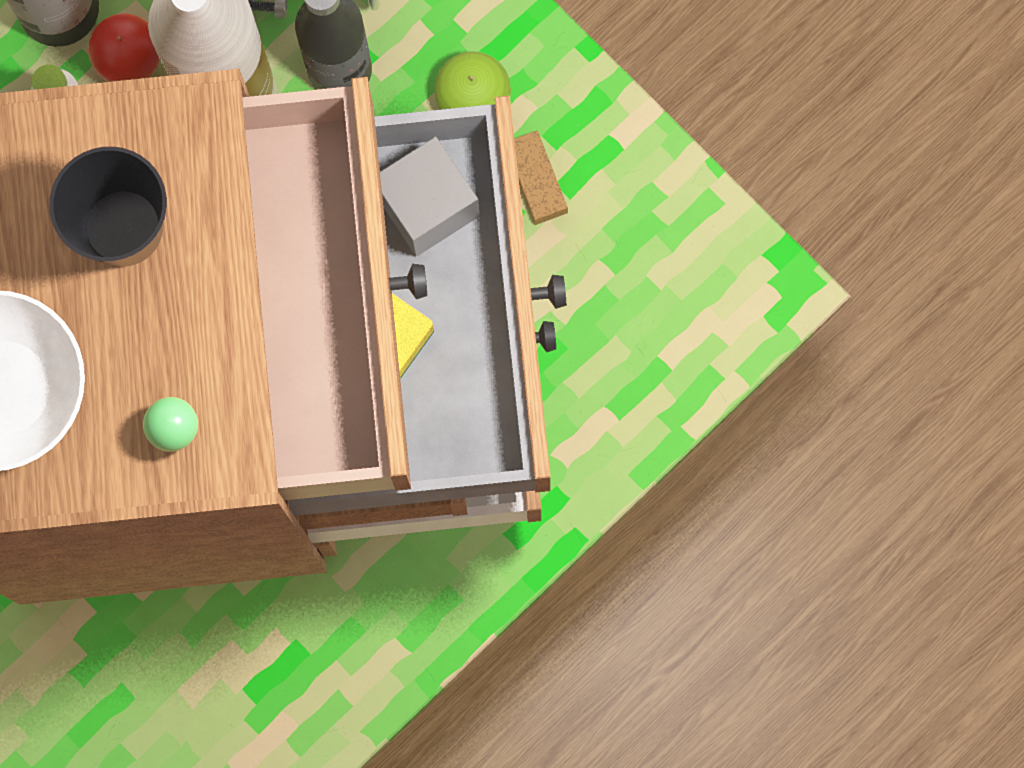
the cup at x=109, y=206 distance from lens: 7.1ft
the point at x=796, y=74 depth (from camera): 11.3ft
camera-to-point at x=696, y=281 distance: 8.7ft
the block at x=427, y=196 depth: 7.5ft
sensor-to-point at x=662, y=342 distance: 8.7ft
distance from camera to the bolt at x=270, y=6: 8.8ft
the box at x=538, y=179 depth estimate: 8.7ft
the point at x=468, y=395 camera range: 7.7ft
